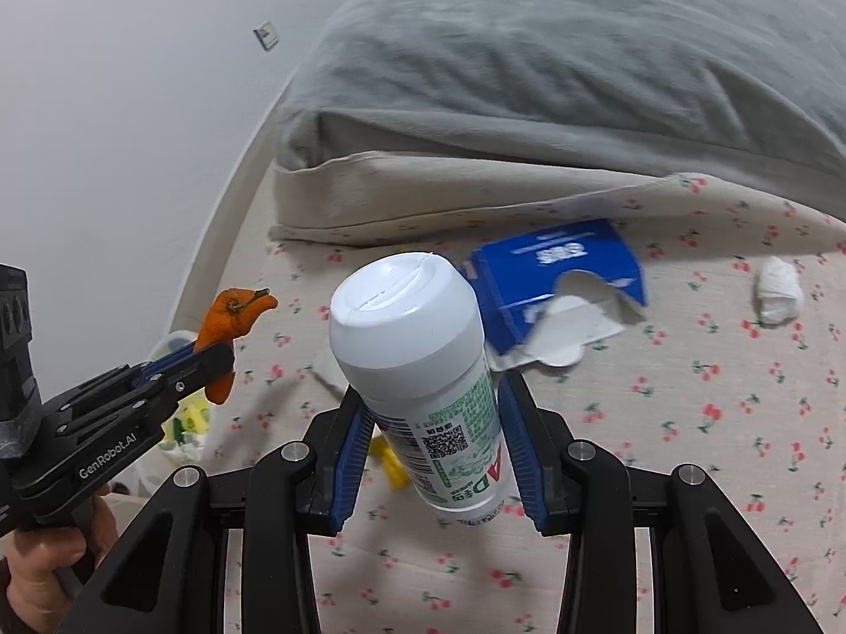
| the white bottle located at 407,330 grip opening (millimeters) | 33 |
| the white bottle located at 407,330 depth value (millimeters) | 80 |
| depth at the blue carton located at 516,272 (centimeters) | 21 |
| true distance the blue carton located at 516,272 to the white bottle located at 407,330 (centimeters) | 14 |
